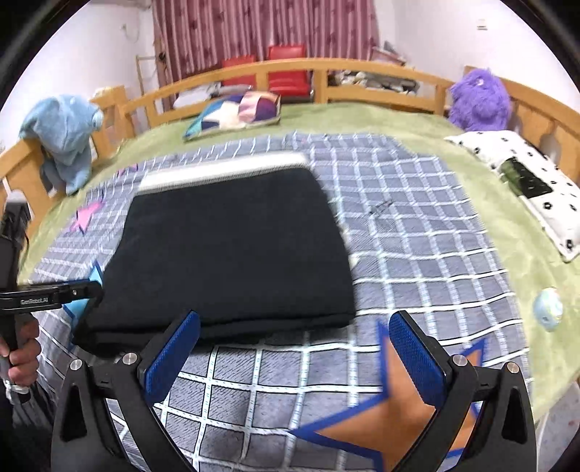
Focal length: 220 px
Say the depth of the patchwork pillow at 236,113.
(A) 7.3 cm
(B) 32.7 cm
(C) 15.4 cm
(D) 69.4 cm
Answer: D
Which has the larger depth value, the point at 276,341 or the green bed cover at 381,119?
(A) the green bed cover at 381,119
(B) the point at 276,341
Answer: A
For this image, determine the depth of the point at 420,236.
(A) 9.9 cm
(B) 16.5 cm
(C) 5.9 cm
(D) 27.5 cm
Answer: D
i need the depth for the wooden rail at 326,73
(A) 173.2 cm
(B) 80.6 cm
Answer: B
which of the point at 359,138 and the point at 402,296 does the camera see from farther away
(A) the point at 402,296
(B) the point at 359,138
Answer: B
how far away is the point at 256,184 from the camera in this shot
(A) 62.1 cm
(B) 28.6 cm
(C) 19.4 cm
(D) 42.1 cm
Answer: B
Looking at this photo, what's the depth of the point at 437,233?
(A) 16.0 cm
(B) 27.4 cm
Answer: B
